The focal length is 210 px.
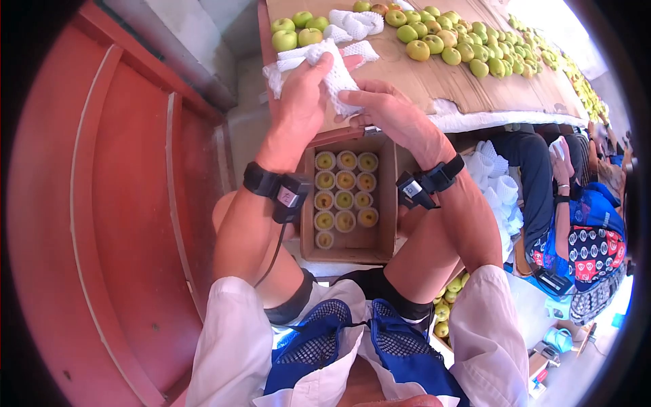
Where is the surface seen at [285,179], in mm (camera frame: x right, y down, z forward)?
(-45, -37, 245)

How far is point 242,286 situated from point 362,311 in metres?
0.271

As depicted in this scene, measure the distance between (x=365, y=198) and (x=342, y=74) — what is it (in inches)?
22.00

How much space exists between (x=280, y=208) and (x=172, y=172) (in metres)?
0.421

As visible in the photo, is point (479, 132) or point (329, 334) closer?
point (329, 334)

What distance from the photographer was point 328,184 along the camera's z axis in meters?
0.776

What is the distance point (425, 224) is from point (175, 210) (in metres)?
0.591

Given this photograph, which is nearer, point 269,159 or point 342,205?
point 269,159

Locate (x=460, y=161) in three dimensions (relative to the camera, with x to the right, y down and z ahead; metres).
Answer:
(0.190, -0.068, 0.238)

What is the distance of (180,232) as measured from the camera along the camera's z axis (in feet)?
1.461

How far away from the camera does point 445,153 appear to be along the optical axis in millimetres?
235

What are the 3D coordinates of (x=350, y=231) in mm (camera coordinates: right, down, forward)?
(106, 82, 804)

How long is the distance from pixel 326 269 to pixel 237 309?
1.987ft

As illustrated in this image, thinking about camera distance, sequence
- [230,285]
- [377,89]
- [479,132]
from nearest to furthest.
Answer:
[377,89]
[230,285]
[479,132]

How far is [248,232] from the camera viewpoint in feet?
0.900

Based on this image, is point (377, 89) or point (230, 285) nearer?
point (377, 89)

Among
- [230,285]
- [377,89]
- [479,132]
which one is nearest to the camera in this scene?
[377,89]

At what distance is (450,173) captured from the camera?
9.48 inches

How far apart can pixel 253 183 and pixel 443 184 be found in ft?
0.844

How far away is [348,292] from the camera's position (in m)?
0.472

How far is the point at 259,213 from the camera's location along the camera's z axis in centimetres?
27.3

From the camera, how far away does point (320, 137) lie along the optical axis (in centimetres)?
42.9

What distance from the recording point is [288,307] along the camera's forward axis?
1.369 ft
